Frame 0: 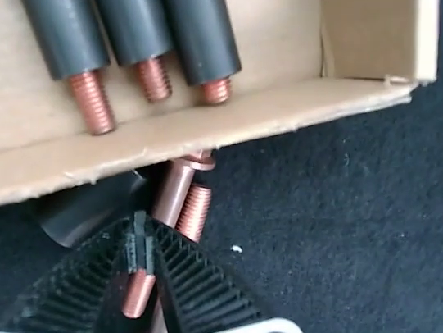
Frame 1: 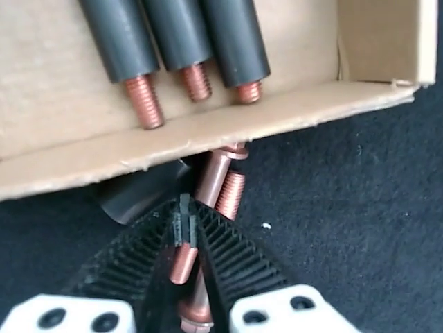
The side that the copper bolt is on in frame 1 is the left.
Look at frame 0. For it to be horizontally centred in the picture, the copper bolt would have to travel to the right.
